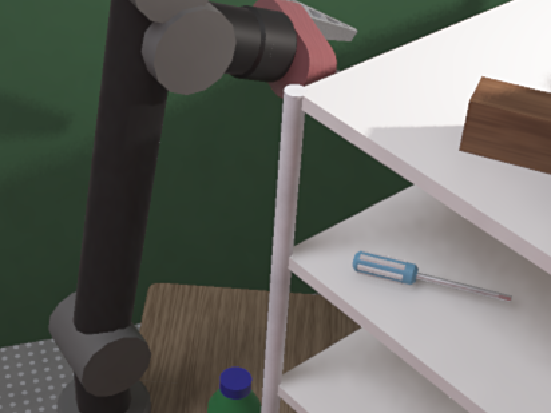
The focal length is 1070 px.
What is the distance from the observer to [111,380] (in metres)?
1.013

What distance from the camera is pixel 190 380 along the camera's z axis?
1161mm

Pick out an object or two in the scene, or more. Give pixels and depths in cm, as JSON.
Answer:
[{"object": "block", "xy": [524, 126], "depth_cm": 68.9}]

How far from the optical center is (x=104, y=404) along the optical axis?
1048mm

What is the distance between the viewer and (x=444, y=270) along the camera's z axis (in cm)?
85.1

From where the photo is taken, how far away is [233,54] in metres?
0.865

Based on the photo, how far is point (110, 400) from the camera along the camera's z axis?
104.6 centimetres

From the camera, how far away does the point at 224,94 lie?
1.439 m

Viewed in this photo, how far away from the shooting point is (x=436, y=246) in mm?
874
